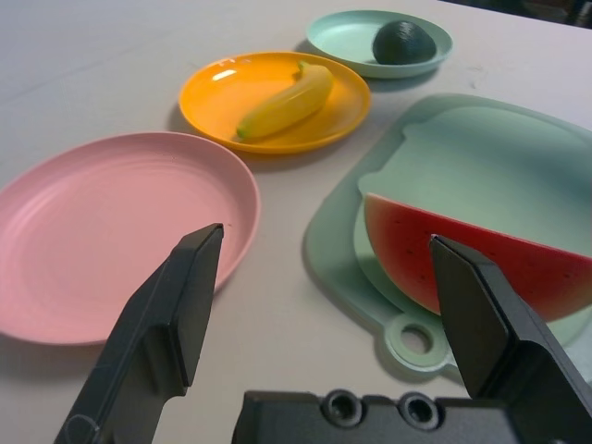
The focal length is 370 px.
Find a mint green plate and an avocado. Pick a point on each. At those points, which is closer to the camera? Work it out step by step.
Mint green plate: at (342, 36), depth ≈ 53.5 cm
Avocado: at (401, 43), depth ≈ 44.6 cm
Compare the depths: 44.6 < 53.5
Closer to the camera: avocado
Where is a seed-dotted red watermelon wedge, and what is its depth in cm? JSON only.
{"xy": [551, 277], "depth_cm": 17.8}
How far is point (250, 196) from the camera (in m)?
0.28
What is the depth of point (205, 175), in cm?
31.8
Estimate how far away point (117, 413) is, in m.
0.07
